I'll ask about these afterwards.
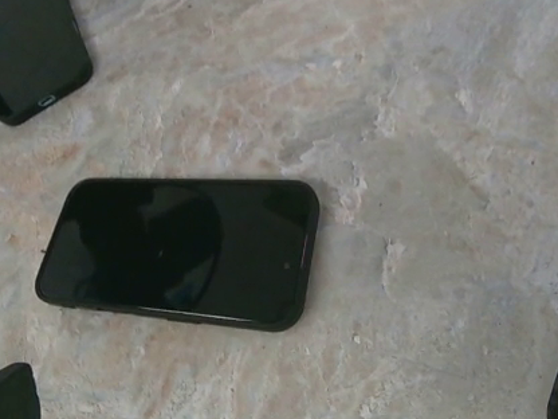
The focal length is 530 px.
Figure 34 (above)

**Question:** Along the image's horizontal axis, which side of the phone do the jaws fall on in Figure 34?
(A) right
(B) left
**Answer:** (A) right

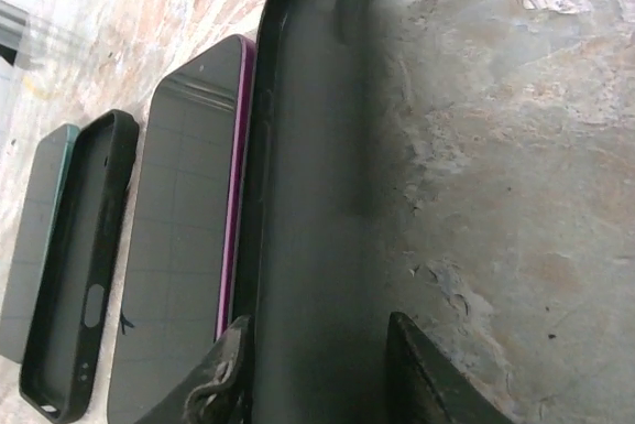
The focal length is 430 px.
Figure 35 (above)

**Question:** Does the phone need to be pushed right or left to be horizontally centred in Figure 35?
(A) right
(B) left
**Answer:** (A) right

